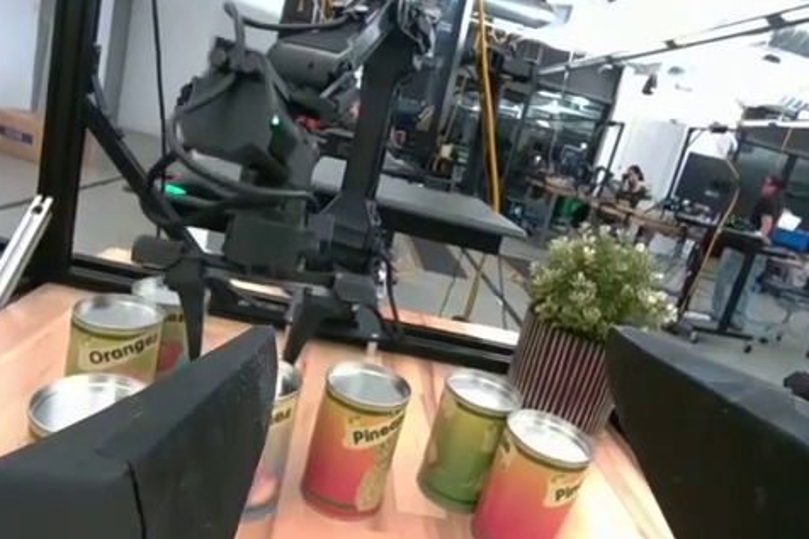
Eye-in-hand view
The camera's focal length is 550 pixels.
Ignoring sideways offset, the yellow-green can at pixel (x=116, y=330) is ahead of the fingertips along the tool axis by 26.6 cm.
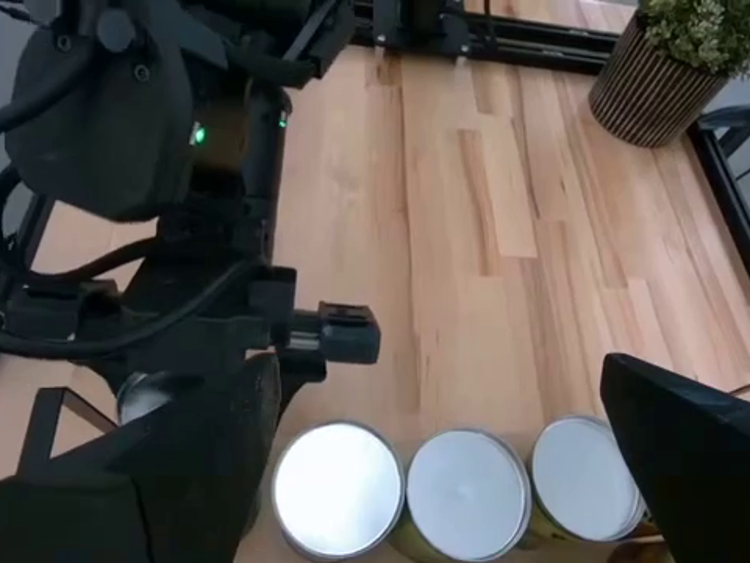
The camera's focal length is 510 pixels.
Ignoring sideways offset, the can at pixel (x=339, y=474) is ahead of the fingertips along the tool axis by 11.3 cm.
